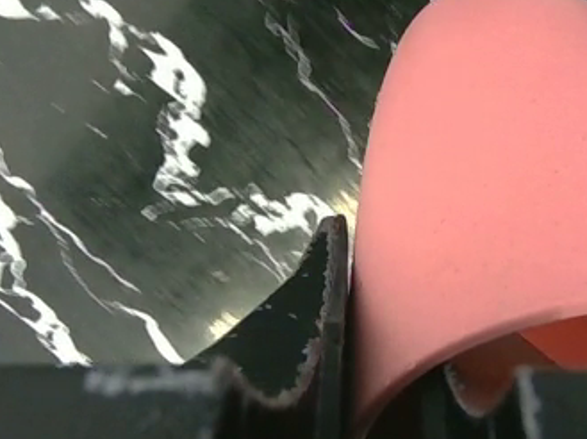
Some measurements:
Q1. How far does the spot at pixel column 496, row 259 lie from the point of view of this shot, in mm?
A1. The camera is 87 millimeters from the spot at pixel column 496, row 259.

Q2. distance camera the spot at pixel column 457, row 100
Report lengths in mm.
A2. Looks like 120 millimeters.

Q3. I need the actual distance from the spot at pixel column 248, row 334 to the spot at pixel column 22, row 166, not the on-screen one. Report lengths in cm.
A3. Around 23.5 centimeters, point to point.

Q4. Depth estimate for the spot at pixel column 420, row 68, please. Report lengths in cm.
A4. The spot at pixel column 420, row 68 sits about 14.3 centimeters away.

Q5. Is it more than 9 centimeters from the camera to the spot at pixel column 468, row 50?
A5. Yes.

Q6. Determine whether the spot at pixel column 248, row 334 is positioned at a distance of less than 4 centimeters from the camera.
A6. No.

